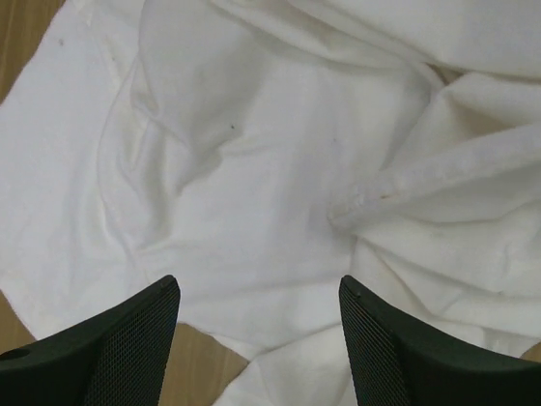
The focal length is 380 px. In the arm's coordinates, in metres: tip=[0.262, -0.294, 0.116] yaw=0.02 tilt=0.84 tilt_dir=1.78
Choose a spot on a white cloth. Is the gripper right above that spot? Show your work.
White cloth: pixel (258, 150)
Where the gripper would land: (294, 258)
Error right in the image ≈ -0.023 m
Error up in the image ≈ 0.069 m
Image right, in the arm's axes = (cos(yaw), sin(yaw)) = (cos(0.02), sin(0.02)) = (1.000, 0.020)
Image up, in the arm's axes = (-sin(yaw), cos(yaw)) = (-0.020, 1.000)
Move = error right * image right + error up * image up = -0.023 * (1.000, 0.020) + 0.069 * (-0.020, 1.000) = (-0.024, 0.069) m
Goal = tip + move = (0.262, -0.294) + (-0.024, 0.069) = (0.238, -0.225) m
Distance to move = sqrt((-0.024)^2 + 0.069^2) = 0.073 m
Lined up (within 0.02 m)? 0.073 >= 0.02, so no
